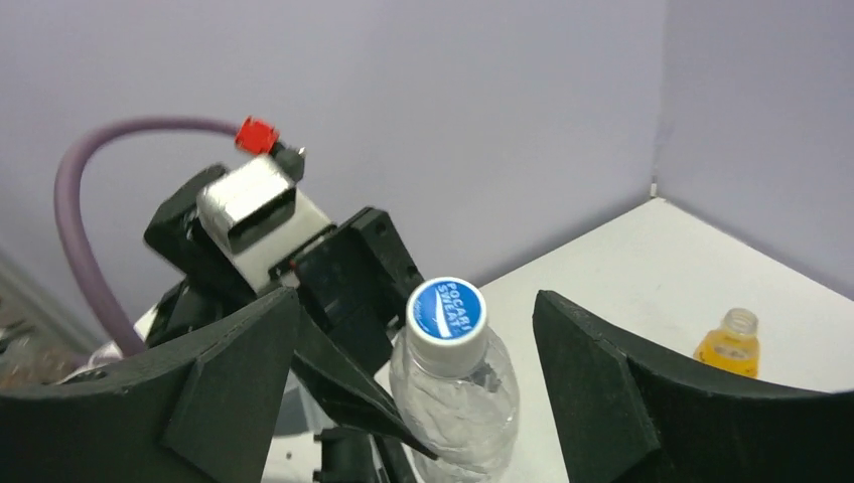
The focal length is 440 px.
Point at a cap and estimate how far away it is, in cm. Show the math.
Pixel: (446, 306)
Edge pixels: (444, 277), (449, 376)
Span in the image = √((449 − 444)² + (376 − 277)²) = 99 px
True span ≈ 3.9 cm
Depth = focal length × true span ÷ span in the image = 440 × 3.9 ÷ 99 = 17.3 cm
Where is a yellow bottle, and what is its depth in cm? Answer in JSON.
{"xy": [727, 351], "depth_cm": 45.8}
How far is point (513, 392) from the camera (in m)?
0.206
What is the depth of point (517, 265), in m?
0.891
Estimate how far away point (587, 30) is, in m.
0.687
